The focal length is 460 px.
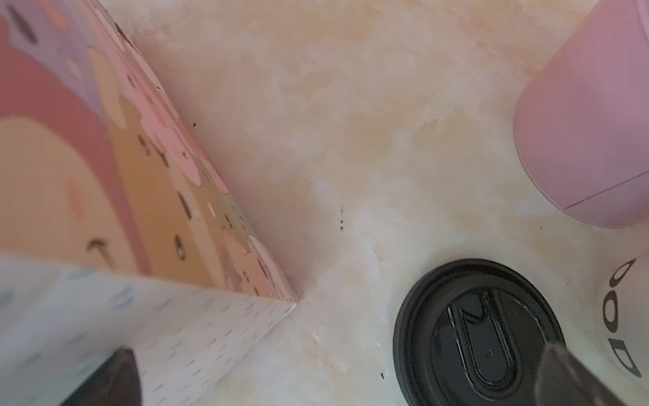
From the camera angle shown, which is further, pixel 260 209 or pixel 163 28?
pixel 163 28

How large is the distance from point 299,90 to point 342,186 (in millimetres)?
69

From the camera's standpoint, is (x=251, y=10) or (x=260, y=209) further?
(x=251, y=10)

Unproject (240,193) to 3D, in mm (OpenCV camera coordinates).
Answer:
(-52, -8, 297)

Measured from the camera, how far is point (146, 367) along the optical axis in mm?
132

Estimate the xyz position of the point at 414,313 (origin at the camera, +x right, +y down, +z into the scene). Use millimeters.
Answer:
(49, 52, 258)

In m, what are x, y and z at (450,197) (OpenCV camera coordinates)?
(0.080, -0.005, 0.292)

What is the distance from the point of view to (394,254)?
0.29 m

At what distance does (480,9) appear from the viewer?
0.32m

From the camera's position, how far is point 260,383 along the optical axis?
278 mm

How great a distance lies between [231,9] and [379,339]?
229mm

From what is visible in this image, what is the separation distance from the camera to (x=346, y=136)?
0.30m

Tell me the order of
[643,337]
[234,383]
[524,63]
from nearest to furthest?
[643,337] → [234,383] → [524,63]

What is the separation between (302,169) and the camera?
29.8cm

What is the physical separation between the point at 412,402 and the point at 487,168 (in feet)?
0.44

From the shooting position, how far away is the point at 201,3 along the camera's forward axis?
1.060 ft

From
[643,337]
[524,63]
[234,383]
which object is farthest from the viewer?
[524,63]

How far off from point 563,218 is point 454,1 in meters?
0.16

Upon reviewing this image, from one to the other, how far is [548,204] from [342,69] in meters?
0.15

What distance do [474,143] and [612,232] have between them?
94 millimetres

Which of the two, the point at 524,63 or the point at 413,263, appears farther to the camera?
the point at 524,63

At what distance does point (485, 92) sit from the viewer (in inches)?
11.95

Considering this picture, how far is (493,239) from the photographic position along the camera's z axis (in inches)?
11.28
